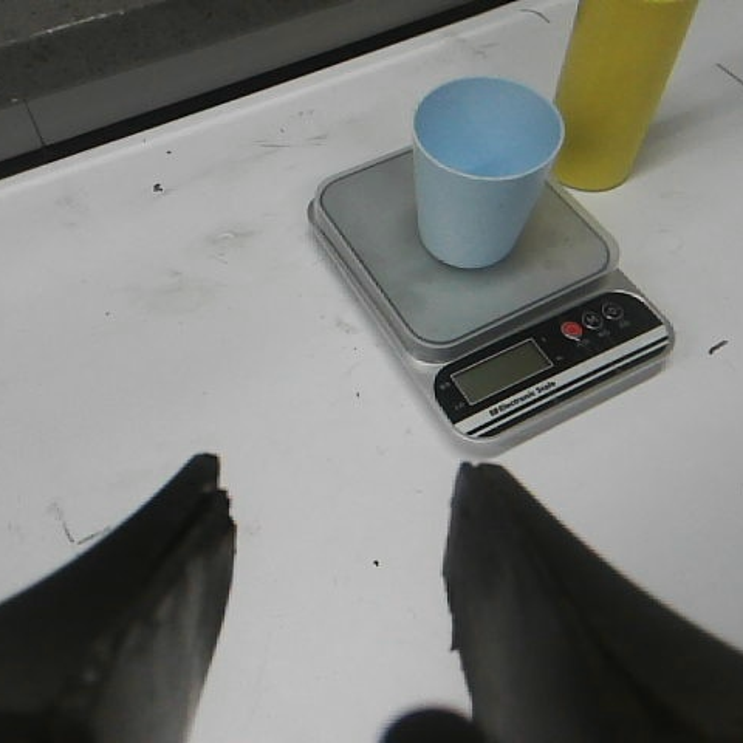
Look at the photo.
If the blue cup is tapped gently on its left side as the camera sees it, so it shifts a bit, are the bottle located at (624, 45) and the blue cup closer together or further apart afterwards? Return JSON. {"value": "closer together"}
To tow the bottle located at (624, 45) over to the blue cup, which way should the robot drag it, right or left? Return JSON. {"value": "left"}
